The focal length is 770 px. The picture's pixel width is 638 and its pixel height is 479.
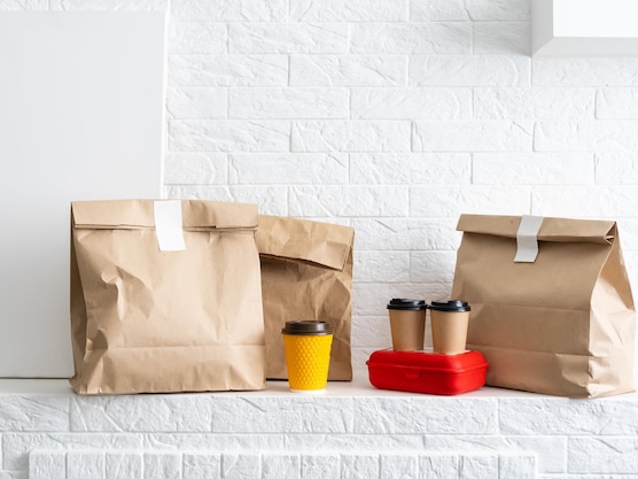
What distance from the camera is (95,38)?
1785 mm

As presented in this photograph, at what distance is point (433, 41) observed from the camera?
6.07 feet

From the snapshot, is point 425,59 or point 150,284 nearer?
point 150,284

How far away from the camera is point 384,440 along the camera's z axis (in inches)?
56.7

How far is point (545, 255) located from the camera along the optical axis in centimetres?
154

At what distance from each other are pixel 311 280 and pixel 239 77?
1.79 feet

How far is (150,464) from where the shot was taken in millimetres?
1417

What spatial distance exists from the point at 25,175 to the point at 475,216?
3.33ft

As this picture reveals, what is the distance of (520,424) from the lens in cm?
144

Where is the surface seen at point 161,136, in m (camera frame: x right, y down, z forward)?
(-0.36, -0.24, 1.78)

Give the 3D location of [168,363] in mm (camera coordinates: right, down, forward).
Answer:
(-276, 227, 1410)

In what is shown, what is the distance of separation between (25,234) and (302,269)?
25.4 inches

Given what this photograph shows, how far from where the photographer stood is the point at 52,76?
5.82ft

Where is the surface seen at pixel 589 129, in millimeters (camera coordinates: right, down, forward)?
(642, -262, 1847)

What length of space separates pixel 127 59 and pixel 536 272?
1.03 meters

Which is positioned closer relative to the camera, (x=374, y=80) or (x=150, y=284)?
(x=150, y=284)

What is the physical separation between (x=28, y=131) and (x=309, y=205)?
2.20ft

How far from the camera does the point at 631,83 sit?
6.08 ft

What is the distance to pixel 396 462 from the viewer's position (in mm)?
1421

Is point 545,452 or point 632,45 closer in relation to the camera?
point 545,452

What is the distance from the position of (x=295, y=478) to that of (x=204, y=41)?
1030 mm
